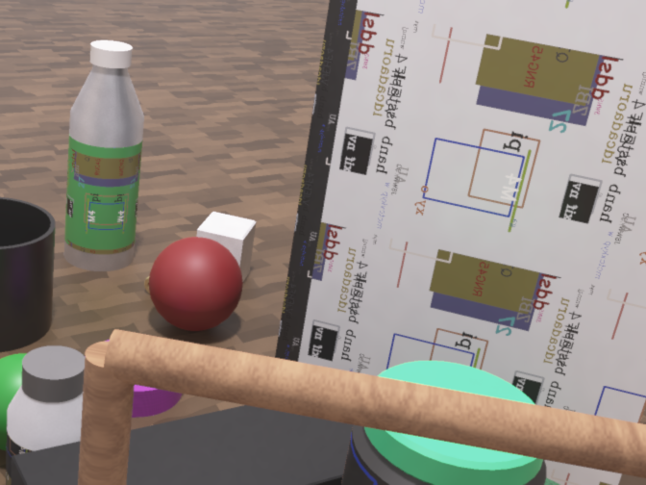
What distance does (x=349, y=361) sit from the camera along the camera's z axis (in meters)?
0.546

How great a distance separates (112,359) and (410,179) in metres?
0.283

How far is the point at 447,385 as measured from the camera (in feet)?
1.330

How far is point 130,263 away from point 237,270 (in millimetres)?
134

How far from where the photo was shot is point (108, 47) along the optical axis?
67.6 centimetres

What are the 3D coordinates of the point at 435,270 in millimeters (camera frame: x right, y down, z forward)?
(62, 15, 513)

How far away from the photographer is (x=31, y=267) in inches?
23.33

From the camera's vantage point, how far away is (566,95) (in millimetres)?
463

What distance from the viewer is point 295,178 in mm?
987

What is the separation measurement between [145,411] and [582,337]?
25.8 centimetres

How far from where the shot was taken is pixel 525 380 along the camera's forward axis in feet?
1.721

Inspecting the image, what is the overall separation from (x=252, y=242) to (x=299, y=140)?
0.382 metres

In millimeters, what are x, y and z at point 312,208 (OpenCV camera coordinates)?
(-6, -21, 573)

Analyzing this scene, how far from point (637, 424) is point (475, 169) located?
25.7 centimetres

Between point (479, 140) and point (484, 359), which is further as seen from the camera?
point (484, 359)

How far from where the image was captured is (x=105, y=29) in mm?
1484

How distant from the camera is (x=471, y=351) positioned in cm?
52.6

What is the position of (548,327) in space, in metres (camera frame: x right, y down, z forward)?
(0.122, 0.046, 0.510)

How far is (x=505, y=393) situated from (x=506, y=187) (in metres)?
0.124
